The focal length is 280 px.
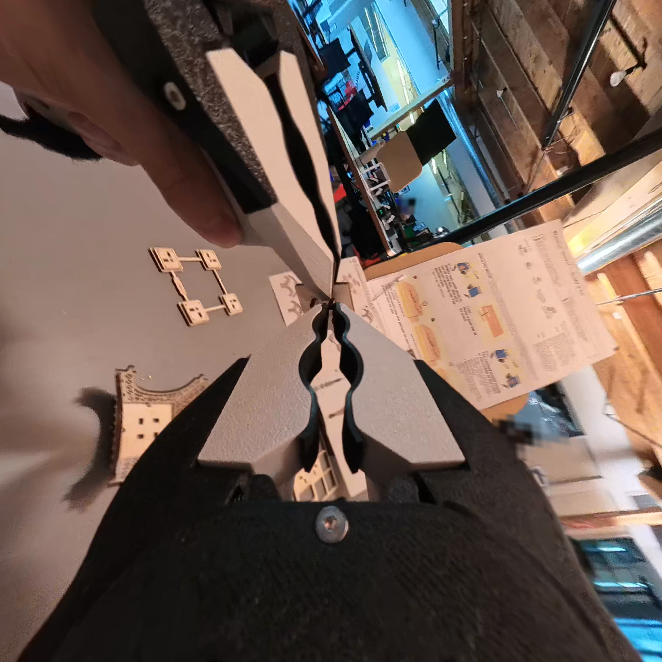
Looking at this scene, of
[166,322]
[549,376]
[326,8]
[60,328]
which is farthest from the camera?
[326,8]

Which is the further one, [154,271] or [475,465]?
[154,271]

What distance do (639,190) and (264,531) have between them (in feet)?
14.021

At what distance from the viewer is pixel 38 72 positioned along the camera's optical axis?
78 millimetres

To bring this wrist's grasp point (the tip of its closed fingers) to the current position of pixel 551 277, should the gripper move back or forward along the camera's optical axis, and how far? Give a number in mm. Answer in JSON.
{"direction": "forward", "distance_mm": 400}

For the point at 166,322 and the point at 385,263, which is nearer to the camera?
the point at 166,322

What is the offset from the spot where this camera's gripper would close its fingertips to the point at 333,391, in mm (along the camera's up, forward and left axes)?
(-105, 260, -4)

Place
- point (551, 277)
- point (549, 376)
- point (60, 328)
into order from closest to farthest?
point (60, 328) < point (549, 376) < point (551, 277)

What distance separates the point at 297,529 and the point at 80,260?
0.872ft

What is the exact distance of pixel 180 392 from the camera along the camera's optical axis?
22.9 cm

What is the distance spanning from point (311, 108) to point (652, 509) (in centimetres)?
814.9

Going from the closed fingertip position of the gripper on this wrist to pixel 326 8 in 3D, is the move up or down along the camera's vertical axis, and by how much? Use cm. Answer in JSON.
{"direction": "up", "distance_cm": 498.6}

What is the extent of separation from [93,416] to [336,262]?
19.0cm

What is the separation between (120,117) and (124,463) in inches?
7.54

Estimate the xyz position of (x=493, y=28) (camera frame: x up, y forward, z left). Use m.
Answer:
(5.259, 4.833, -2.835)

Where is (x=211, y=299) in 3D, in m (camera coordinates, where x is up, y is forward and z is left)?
(0.036, 0.317, 0.136)

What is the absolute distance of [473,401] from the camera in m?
0.495

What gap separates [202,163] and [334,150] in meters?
2.404

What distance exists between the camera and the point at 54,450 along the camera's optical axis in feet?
0.536

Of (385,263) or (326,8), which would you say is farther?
(326,8)

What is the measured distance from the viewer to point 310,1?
4.008 meters

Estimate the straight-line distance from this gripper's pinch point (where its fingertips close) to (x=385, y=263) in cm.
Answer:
40.9

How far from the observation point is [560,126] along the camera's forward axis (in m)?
4.347

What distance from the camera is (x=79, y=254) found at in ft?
0.705

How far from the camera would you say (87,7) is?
2.84 inches

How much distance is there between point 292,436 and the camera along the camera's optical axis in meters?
0.069

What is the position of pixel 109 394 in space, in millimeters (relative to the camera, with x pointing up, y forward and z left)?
(-45, 198, 157)
